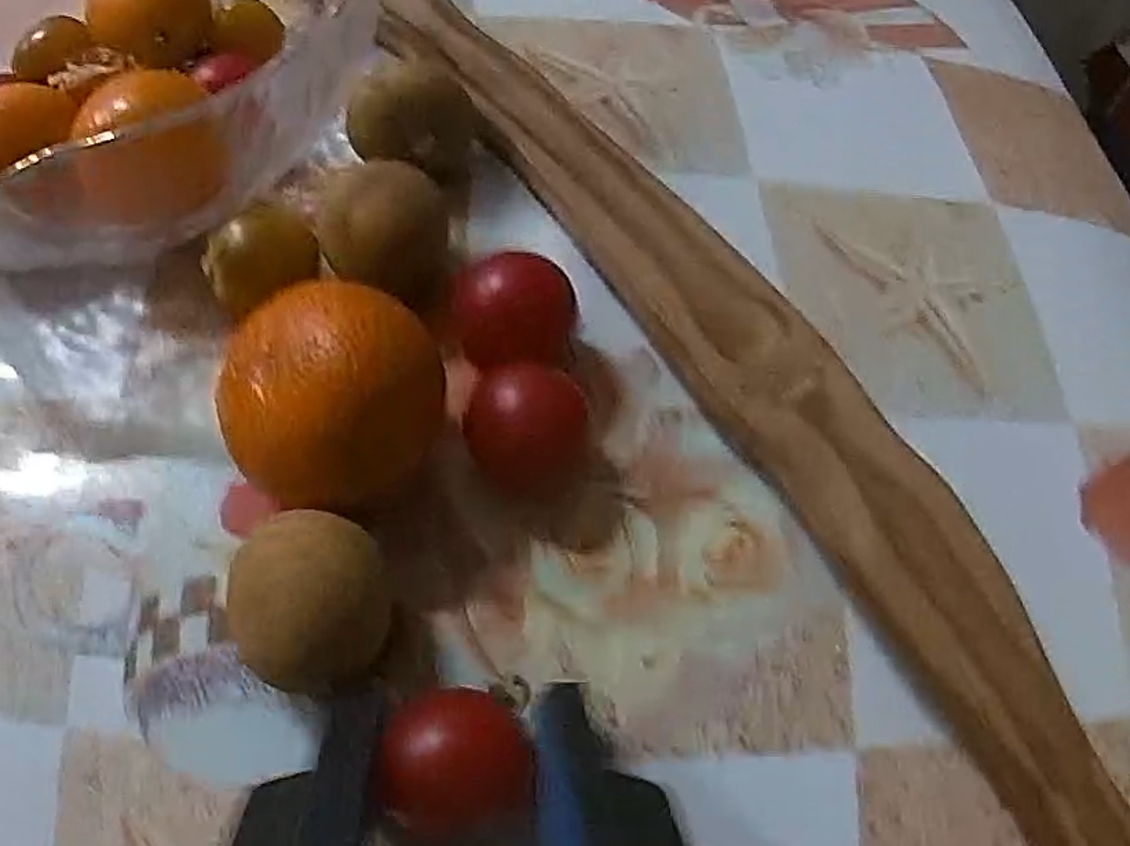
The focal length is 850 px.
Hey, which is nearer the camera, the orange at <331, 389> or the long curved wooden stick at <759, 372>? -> The orange
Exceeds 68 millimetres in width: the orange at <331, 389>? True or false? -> False
